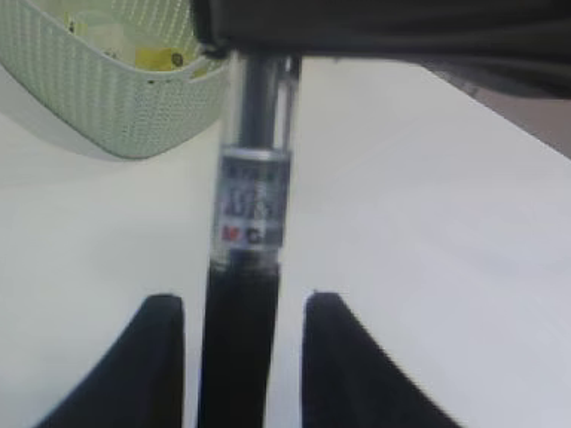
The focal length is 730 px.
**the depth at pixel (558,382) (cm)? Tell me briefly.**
Pixel (558,382) has a depth from the camera of 49.1 centimetres.

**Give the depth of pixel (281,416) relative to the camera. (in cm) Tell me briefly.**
Pixel (281,416) appears at a camera distance of 41.8 centimetres.

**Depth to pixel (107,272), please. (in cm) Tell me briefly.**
Pixel (107,272) appears at a camera distance of 45.0 centimetres.

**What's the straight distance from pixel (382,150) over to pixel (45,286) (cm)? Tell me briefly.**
The estimated distance from pixel (45,286) to pixel (382,150) is 29.8 centimetres.

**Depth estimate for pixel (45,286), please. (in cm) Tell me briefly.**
Pixel (45,286) sits 43.1 centimetres from the camera.

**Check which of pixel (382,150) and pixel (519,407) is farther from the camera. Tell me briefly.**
Between pixel (382,150) and pixel (519,407), the more distant from the lens is pixel (382,150).

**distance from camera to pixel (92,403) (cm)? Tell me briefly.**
The distance between the lens and pixel (92,403) is 8.5 centimetres.

